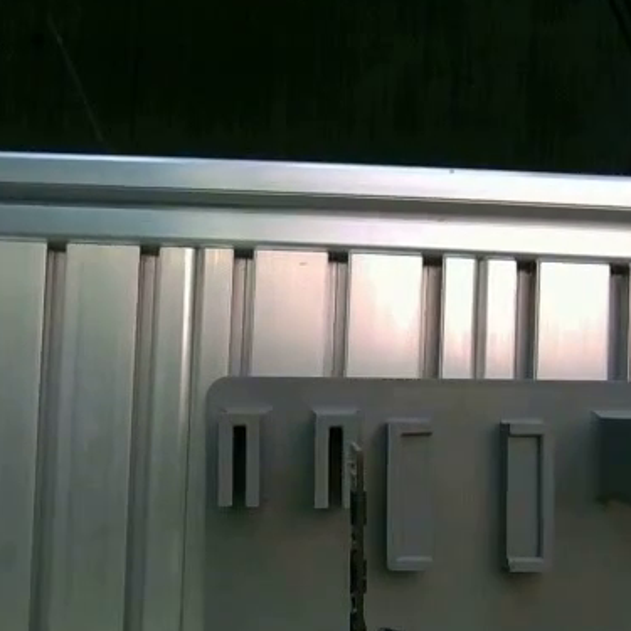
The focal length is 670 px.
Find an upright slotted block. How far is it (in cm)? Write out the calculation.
Location: (409, 495)
Edges: (409, 419), (409, 571)
Apparent size = 571 - 419 = 152 px
Physical size: about 5.8 cm
Distance = focal length * physical size / apparent size = 670 * 5.8 / 152 = 25.6 cm
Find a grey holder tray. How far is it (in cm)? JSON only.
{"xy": [280, 601], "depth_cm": 26.8}
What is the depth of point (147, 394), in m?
0.275
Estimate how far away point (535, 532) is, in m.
0.259
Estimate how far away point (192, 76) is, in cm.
106.8
